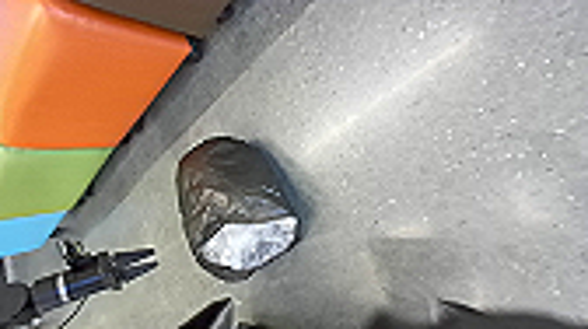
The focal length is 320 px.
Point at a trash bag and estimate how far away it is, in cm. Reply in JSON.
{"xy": [243, 222], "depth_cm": 68.8}
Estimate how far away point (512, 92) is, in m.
0.53
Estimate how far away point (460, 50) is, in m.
0.58
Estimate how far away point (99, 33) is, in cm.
73.7
